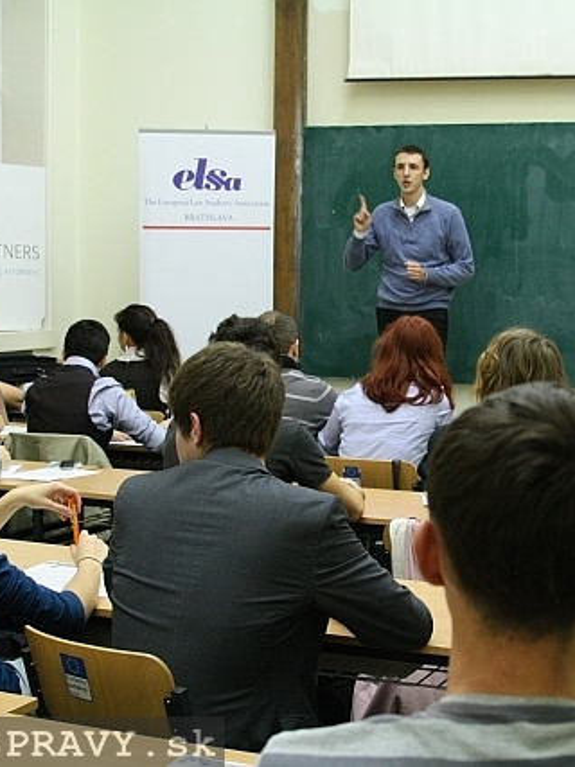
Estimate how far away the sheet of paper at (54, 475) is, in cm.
480.1
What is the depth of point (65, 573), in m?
3.18
